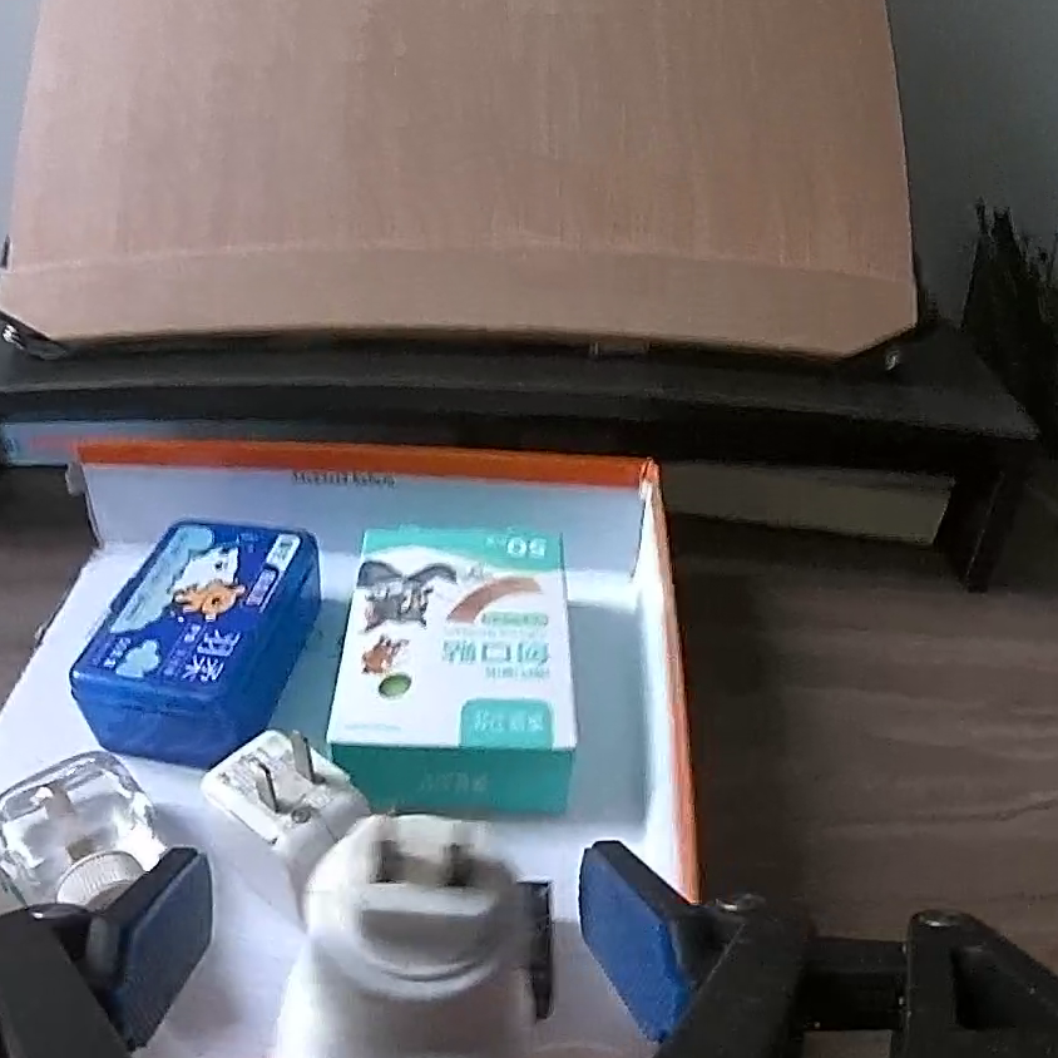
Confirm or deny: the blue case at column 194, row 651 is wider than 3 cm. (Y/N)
Y
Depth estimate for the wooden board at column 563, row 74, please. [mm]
325 mm
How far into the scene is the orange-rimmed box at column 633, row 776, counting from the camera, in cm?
27.8 cm
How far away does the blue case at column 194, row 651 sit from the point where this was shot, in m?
0.284 m
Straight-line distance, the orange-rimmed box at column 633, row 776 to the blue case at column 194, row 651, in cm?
14.0 cm
